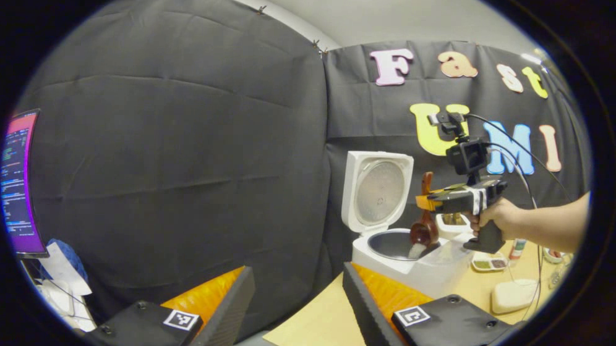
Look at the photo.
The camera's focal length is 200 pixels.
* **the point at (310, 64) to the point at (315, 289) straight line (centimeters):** 178.2
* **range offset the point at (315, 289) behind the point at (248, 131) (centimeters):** 34.4
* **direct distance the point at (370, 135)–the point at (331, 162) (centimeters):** 30.8
